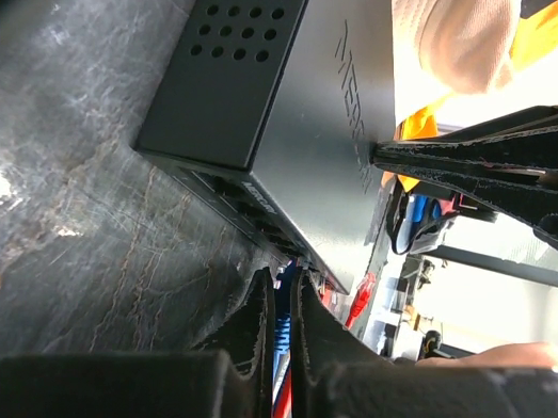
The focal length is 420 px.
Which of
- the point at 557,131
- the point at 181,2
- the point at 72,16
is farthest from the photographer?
the point at 557,131

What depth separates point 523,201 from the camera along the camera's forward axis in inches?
5.73

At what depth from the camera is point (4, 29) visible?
5.7 centimetres

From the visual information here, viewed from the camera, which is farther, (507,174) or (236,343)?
(507,174)

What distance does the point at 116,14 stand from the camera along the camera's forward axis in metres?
0.073

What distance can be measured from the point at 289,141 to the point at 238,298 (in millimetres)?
74

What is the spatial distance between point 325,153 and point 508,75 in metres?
0.142

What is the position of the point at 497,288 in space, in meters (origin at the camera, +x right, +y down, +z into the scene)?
(2.277, 0.827, 4.247)

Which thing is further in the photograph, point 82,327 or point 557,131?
point 557,131

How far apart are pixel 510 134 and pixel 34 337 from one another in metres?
0.155

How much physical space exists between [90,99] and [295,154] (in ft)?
0.143

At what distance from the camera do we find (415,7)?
194 millimetres

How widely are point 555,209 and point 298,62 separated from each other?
10.7 centimetres

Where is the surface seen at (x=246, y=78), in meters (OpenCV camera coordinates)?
(-0.006, -0.025, 0.082)

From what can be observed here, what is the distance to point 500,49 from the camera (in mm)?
192

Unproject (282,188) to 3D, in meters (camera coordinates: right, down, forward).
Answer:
(0.001, -0.005, 0.093)

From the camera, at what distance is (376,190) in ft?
0.711

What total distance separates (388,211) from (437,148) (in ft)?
1.184

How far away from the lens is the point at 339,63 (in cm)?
11.4

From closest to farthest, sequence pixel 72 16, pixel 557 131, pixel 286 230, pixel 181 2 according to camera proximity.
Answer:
pixel 72 16
pixel 181 2
pixel 286 230
pixel 557 131

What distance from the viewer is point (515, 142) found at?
0.146m

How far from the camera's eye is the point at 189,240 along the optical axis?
0.110 m

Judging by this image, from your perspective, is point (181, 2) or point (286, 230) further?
point (286, 230)
